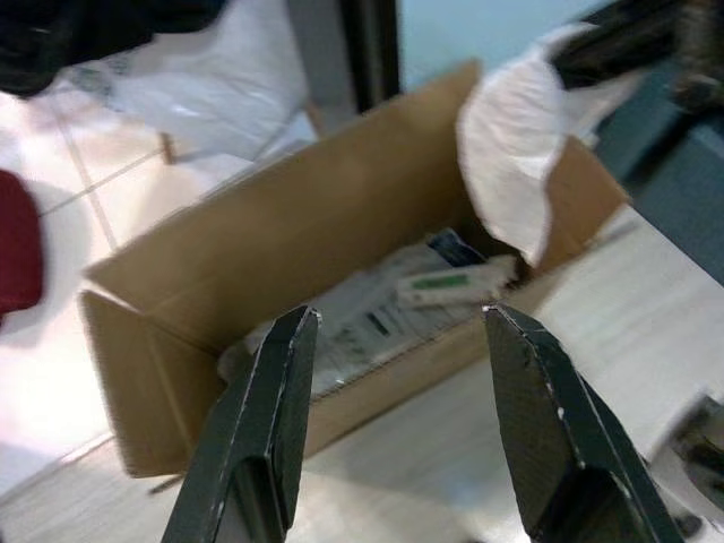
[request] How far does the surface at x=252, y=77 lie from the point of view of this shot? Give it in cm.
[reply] Approx. 63.7 cm.
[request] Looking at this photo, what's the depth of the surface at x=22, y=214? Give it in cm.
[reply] Approx. 89.7 cm.
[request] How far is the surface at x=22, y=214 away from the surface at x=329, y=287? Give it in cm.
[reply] Approx. 68.7 cm.
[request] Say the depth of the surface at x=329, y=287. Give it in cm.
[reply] Approx. 64.2 cm.
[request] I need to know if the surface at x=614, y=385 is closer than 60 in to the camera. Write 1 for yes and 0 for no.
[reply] 1
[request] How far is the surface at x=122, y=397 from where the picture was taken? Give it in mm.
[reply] Approx. 349 mm.
